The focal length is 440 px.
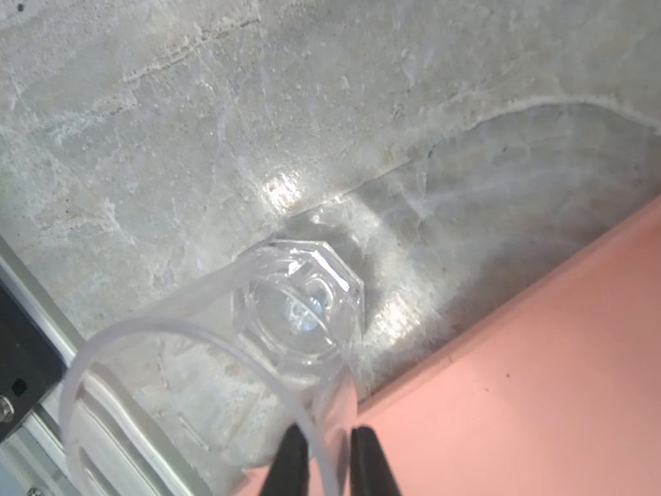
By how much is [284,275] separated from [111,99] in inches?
3.40

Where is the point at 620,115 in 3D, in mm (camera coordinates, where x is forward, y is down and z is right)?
(112, -33, 76)

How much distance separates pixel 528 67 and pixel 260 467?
0.552 ft

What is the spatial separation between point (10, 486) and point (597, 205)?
29.5cm

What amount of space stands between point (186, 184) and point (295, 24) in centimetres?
6.5

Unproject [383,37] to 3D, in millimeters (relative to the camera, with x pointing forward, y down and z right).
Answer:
(122, -57, 15)

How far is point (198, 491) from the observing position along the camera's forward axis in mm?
202

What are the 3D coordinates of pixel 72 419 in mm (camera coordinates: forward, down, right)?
(209, 73, -118)

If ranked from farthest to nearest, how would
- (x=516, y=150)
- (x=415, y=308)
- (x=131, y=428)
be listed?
(x=131, y=428) → (x=415, y=308) → (x=516, y=150)

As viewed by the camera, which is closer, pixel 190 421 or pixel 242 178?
pixel 242 178

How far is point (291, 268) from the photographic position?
153mm

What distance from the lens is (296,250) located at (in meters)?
0.151

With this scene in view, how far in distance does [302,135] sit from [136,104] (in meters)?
0.063

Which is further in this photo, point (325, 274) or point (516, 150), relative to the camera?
point (325, 274)

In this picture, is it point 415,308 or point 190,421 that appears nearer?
point 415,308

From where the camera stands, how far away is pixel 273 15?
128mm

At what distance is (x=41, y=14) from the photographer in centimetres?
15.0

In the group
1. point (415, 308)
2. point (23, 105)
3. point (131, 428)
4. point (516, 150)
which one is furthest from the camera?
point (131, 428)

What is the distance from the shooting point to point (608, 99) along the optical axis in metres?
0.111

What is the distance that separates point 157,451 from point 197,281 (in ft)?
0.276

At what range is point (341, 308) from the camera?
15.3 cm

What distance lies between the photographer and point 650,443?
0.134 m

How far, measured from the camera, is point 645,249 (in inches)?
4.62
